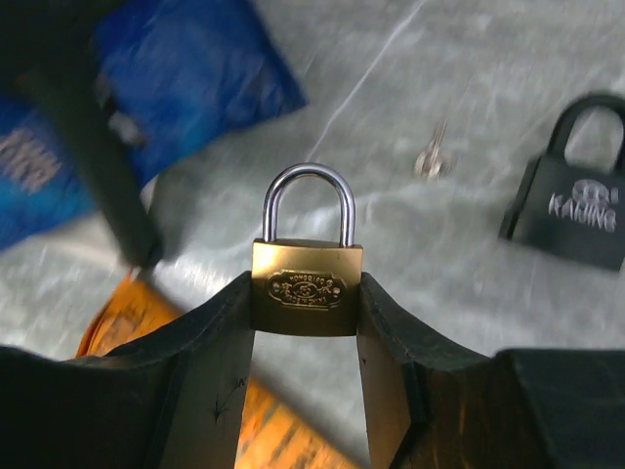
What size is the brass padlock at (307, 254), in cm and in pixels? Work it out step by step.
Physical size ~ 6.0 cm
Edges: (304, 335), (312, 164)
Size in the image = sqrt((312 - 304)**2 + (335 - 164)**2) = 171 px
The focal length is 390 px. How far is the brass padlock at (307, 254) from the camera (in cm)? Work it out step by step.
Depth = focal length * physical size / size in the image = 390 * 6.0 / 171 = 13.7 cm
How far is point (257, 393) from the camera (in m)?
0.236
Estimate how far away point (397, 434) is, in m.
0.068
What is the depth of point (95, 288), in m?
0.270
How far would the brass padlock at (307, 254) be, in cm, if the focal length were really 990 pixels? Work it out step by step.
Depth = focal length * physical size / size in the image = 990 * 6.0 / 171 = 34.7 cm
